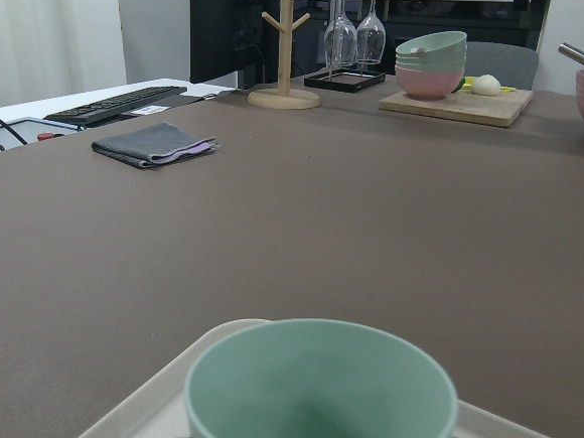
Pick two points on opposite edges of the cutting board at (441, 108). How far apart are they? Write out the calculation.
True size ≈ 26.2 cm
Edge pixels: (380, 108), (523, 108)
Size in the image = 523 - 380 = 143 px
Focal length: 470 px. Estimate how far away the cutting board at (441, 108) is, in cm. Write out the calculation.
Distance = focal length · true size / size in the image = 470 · 26.2 / 143 = 86.1 cm
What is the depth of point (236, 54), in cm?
107.9
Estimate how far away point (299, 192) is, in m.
0.513
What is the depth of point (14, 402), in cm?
24.3
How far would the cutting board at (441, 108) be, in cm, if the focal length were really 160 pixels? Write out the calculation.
Distance = focal length · true size / size in the image = 160 · 26.2 / 143 = 29.3 cm
